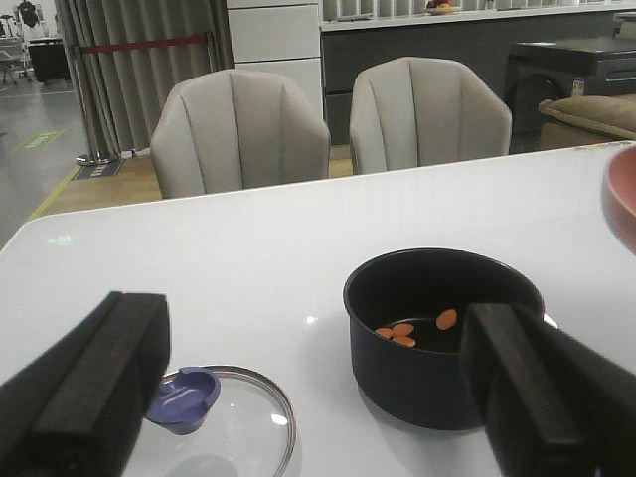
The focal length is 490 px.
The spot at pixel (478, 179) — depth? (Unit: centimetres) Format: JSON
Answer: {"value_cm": 93.4}
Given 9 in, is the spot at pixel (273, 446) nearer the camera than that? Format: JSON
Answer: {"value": false}
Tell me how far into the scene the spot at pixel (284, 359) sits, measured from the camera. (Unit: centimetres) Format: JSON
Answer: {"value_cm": 49.8}
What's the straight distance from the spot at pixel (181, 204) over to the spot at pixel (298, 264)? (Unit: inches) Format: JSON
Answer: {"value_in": 13.2}
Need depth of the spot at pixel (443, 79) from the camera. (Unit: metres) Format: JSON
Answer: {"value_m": 1.457}
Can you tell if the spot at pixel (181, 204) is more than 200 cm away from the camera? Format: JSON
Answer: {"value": false}
